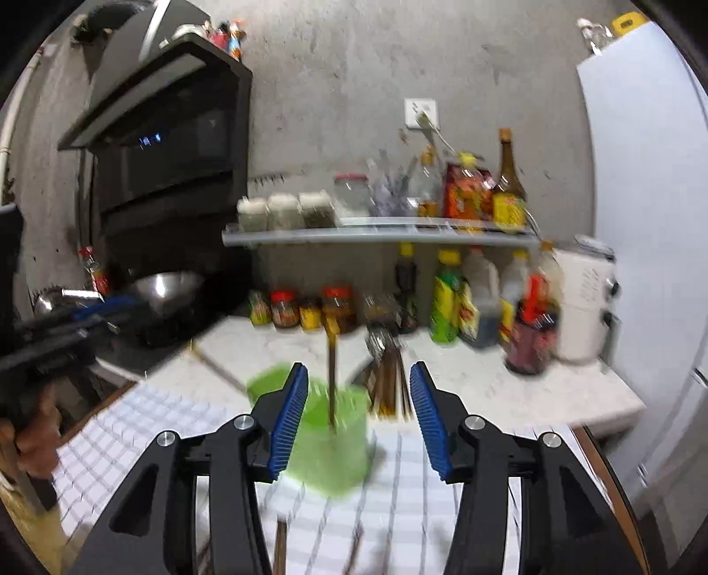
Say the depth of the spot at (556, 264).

about 45.2 cm

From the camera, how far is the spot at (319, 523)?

about 24.3 cm

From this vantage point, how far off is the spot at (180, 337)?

about 68.8 cm

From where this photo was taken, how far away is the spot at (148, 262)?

about 85.3 cm

